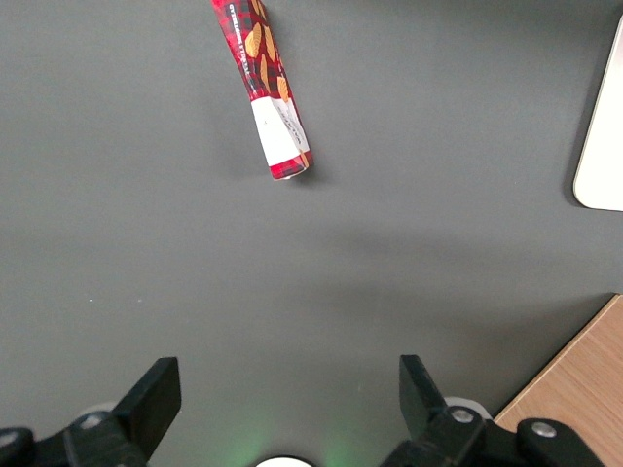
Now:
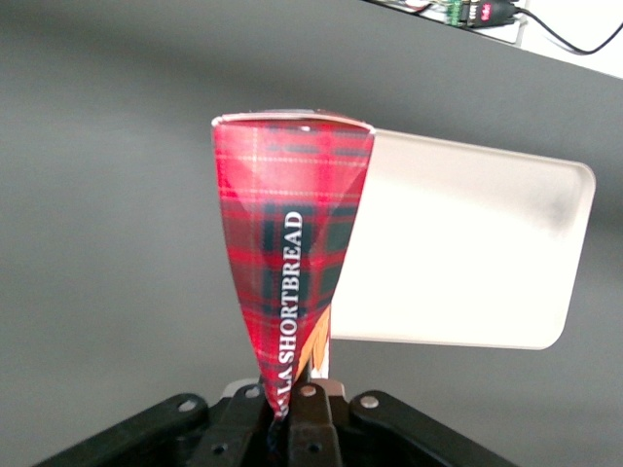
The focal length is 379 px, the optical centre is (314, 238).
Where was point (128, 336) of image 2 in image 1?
[412, 207]
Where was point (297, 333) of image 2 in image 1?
moved
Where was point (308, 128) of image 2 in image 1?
moved
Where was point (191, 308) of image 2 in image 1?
[467, 183]
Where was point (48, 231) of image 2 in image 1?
[357, 113]
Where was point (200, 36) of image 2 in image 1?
out of view
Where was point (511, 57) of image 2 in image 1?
out of view
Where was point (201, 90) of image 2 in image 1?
out of view
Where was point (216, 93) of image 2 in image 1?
out of view
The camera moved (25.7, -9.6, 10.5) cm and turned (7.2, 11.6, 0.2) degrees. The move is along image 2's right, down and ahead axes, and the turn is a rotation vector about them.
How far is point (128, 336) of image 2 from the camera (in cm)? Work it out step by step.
Match in image 1: (412, 207)
Lens distortion: small
With the camera's turn undone = (412, 207) rotated by (-7.2, -11.6, -0.2) degrees = (333, 255)
Disparity in x = 333 - 128 = 205 px
Pixels from centre = 333 - 314 = 19 px
Depth = (focal length * move right - pixels from centre * move ahead) / disparity = (379 * 25.7 - 19 * 10.5) / 205 = (9740.3 - 199.5) / 205 = 9540.8 / 205 = 46.5 cm
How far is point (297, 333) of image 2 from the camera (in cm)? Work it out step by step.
Match in image 1: it moved, so can't triangulate
Depth ≈ 10.4 cm
